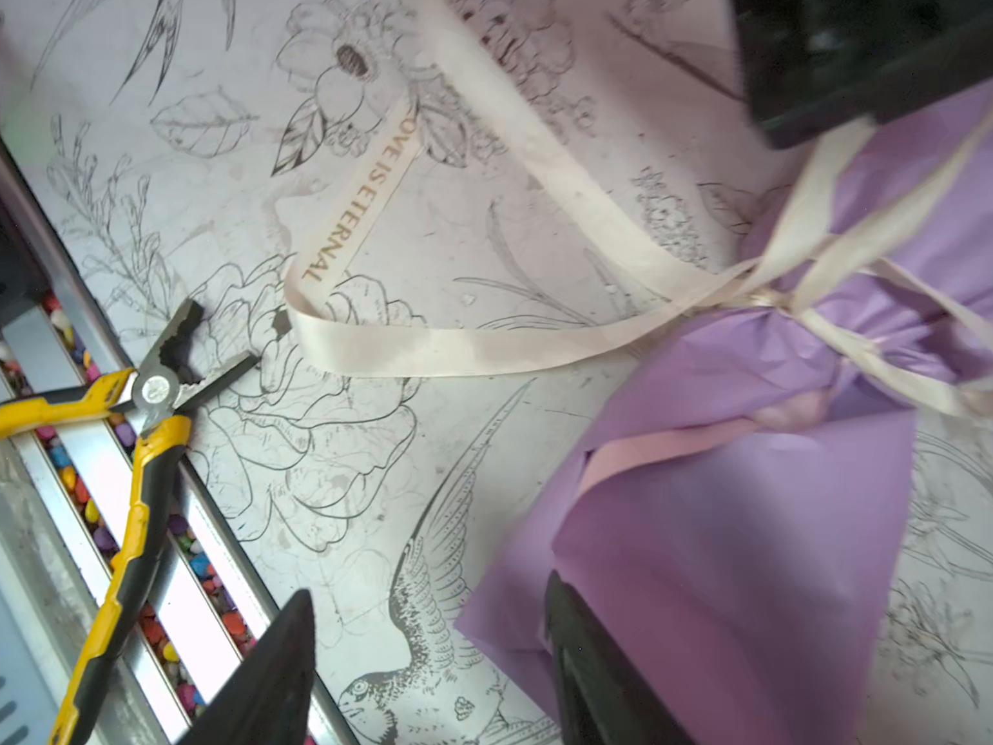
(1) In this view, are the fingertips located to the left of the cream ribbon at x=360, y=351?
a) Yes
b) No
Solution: b
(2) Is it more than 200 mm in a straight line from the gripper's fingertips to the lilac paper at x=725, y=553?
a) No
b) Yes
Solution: a
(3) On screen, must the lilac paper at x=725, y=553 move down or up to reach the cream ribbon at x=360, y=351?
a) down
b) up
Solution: b
